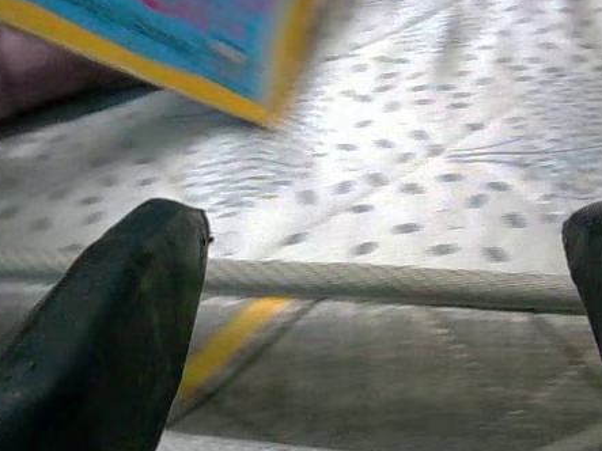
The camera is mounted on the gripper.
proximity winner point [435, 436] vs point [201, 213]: Point [201, 213]
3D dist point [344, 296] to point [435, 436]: 5.6 centimetres
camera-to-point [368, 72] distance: 26.9 centimetres
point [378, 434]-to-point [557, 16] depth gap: 9.2 centimetres
